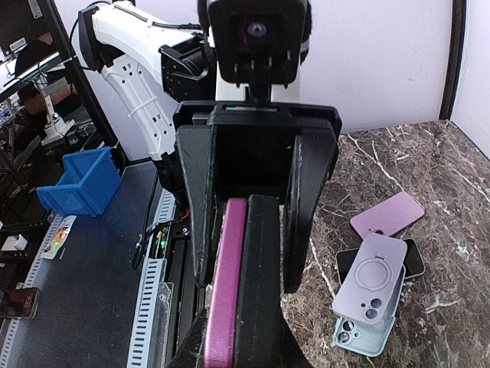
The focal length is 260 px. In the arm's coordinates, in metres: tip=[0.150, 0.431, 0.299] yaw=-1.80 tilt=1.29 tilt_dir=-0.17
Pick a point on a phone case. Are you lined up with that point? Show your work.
Phone case: at (357, 337)
Where the gripper would land, going straight down: (238, 318)
Offset right in the image: about 0.114 m
Offset up in the image: about 0.044 m (measured parallel to the ground, though from here the point appears below the landing spot)
Image right, in the arm's axes = (cos(yaw), sin(yaw)) = (cos(-1.80), sin(-1.80)) = (-0.227, -0.974)
Image up, in the arm's axes = (-sin(yaw), cos(yaw)) = (0.974, -0.227)
Move = offset right * image right + offset up * image up = 0.114 * (-0.227, -0.974) + 0.044 * (0.974, -0.227) = (0.017, -0.121) m
New position = tip + move = (0.150, 0.431) + (0.017, -0.121) = (0.167, 0.310) m
Length of the move = sqrt(0.017^2 + (-0.121)^2) = 0.122 m
Lined up (within 0.02 m)? 0.122 >= 0.02, so no
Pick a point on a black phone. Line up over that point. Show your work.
Black phone: at (414, 264)
Where the gripper would land, going straight down: (238, 318)
Offset right in the image: about 0.235 m
Offset up in the image: about 0.135 m
Image right, in the arm's axes = (cos(yaw), sin(yaw)) = (cos(-1.80), sin(-1.80)) = (-0.227, -0.974)
Image up, in the arm's axes = (-sin(yaw), cos(yaw)) = (0.974, -0.227)
Move = offset right * image right + offset up * image up = 0.235 * (-0.227, -0.974) + 0.135 * (0.974, -0.227) = (0.078, -0.260) m
New position = tip + move = (0.150, 0.431) + (0.078, -0.260) = (0.228, 0.171) m
Length of the move = sqrt(0.078^2 + (-0.260)^2) = 0.271 m
Lined up to begin with (within 0.02 m)? 0.271 >= 0.02, so no
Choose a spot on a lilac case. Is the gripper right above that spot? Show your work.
Lilac case: at (390, 216)
Where the gripper would land, going straight down: (238, 318)
Offset right in the image: about 0.230 m
Offset up in the image: about 0.241 m
Image right, in the arm's axes = (cos(yaw), sin(yaw)) = (cos(-1.80), sin(-1.80)) = (-0.227, -0.974)
Image up, in the arm's axes = (-sin(yaw), cos(yaw)) = (0.974, -0.227)
Move = offset right * image right + offset up * image up = 0.230 * (-0.227, -0.974) + 0.241 * (0.974, -0.227) = (0.183, -0.279) m
New position = tip + move = (0.150, 0.431) + (0.183, -0.279) = (0.333, 0.152) m
Length of the move = sqrt(0.183^2 + (-0.279)^2) = 0.334 m
Lined up (within 0.02 m)? 0.334 >= 0.02, so no
